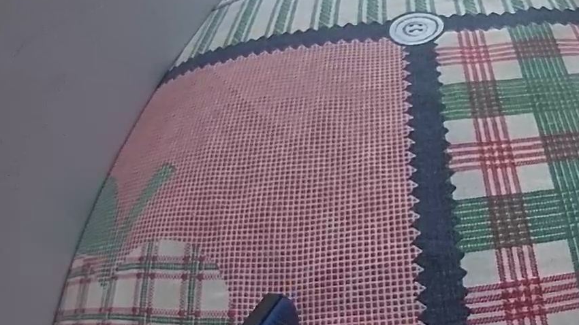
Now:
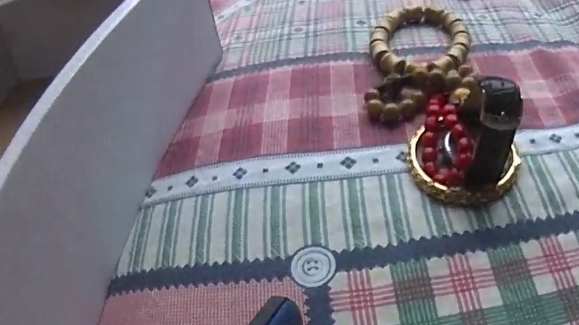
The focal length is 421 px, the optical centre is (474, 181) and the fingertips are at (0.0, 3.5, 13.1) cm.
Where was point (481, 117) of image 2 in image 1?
out of view
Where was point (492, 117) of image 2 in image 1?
out of view
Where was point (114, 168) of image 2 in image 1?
out of view
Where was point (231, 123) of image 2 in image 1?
out of view
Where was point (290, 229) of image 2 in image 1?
[390, 0]
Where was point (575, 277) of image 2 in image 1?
out of view
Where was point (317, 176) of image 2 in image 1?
out of view
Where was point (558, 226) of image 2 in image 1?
out of view
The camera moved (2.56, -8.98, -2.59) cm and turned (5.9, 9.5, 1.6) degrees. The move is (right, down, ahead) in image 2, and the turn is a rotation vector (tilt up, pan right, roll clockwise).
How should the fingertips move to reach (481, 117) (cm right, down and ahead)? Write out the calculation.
In image 1: out of view, so can't triangulate
Estimated depth ≈ 19.2 cm
Right of the camera = (x - centre x) * depth / focal length = (481 - 474) * 19.2 / 421 = 0.3 cm
Down from the camera = (y - centre y) * depth / focal length = (117 - 181) * 19.2 / 421 = -2.9 cm
Offset = (right, down, depth) - fingertips = (0.3, -2.9, 19.2) - (0.0, 3.5, 13.1) = (0.3, -6.4, 6.1) cm
Is that point where the fingertips would close? no
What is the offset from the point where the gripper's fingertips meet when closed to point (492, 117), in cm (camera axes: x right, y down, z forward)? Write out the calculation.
In image 1: out of view, so can't triangulate
Estimated depth ≈ 19.3 cm
Right of the camera = (x - centre x) * depth / focal length = (492 - 474) * 19.3 / 421 = 0.8 cm
Down from the camera = (y - centre y) * depth / focal length = (117 - 181) * 19.3 / 421 = -2.9 cm
Offset = (right, down, depth) - fingertips = (0.8, -2.9, 19.3) - (0.0, 3.5, 13.1) = (0.8, -6.4, 6.2) cm
Is that point where the fingertips would close? no
